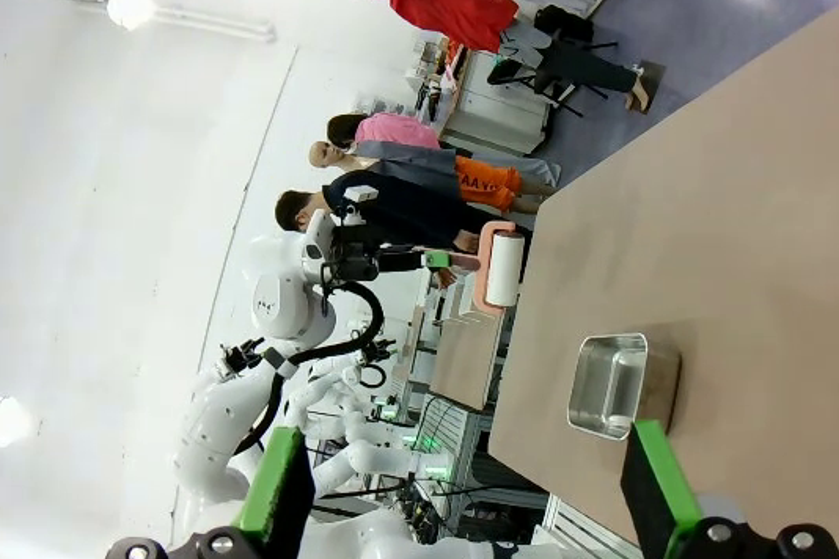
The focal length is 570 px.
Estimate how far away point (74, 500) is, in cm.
423.4
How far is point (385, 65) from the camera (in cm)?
557.5
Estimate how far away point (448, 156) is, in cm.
329.4
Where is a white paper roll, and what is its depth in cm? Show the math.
Position in the image: (508, 248)
Opposite edges: (499, 305), (509, 235)
Apparent size = sqrt((509 - 499)^2 + (305 - 235)^2) = 71 px
Actual size ≈ 10.0 cm
Distance = focal length * actual size / apparent size = 570 * 10.0 / 71 = 80.3 cm
